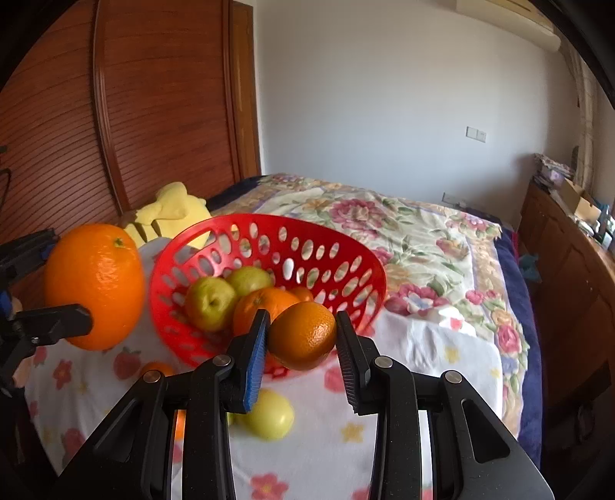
Suppose the picture is shown in a mirror. Does the green apple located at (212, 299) then appear on the left? Return JSON. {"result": "no"}
In a re-render with exponential distance fog, which would show weaker contrast, the green apple or the orange located at (302, 335)? Return JSON. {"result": "the green apple"}
Suppose another picture is butted against this photo's right edge. Is the green apple nearer that shared border than the opposite edge? Return JSON. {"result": "no"}
